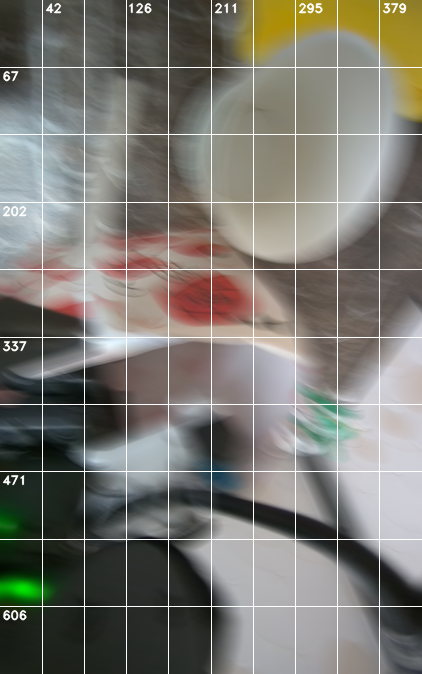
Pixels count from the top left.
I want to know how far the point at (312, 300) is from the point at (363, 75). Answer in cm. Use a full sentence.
Going straight from the point at (312, 300) to the point at (363, 75) covers 32.7 centimetres.
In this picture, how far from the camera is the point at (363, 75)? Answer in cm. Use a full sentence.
The point at (363, 75) sits 10.0 centimetres from the camera.
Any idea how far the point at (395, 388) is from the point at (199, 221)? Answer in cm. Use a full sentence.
The point at (199, 221) lies at a distance from the point at (395, 388) of about 52.6 centimetres.
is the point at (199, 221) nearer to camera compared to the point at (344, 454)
Yep.
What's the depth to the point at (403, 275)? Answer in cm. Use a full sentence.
Judging by eye, the point at (403, 275) is 39.6 centimetres from the camera.
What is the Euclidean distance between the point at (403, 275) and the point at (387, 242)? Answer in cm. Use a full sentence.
A straight line from the point at (403, 275) to the point at (387, 242) would be 7.6 centimetres long.
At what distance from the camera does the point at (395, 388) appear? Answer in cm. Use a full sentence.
Seen from the camera, the point at (395, 388) lies at a depth of 52.6 centimetres.
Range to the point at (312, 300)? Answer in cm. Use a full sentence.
The point at (312, 300) lies at roughly 40.6 centimetres from the camera.
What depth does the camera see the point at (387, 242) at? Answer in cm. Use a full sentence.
From the lens, the point at (387, 242) is about 35.6 centimetres away.
